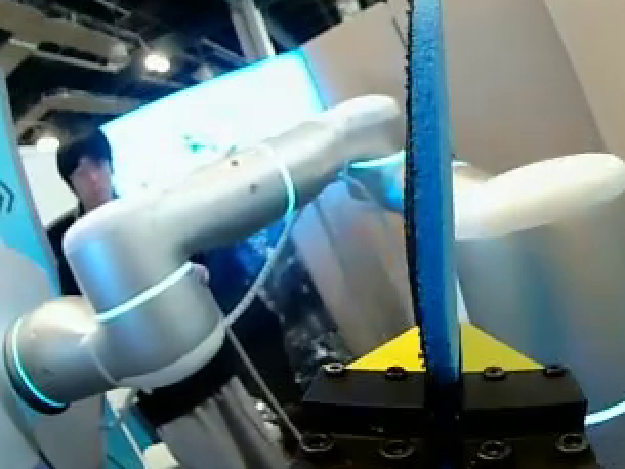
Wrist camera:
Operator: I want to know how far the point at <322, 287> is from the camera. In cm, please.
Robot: 235.0cm
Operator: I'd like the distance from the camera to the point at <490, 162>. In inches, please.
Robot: 71.1in
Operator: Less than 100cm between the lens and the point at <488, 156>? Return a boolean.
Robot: false
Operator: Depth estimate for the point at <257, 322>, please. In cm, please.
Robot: 234.0cm
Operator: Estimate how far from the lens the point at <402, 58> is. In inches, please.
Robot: 72.4in
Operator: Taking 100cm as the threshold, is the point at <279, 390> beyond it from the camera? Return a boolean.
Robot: true
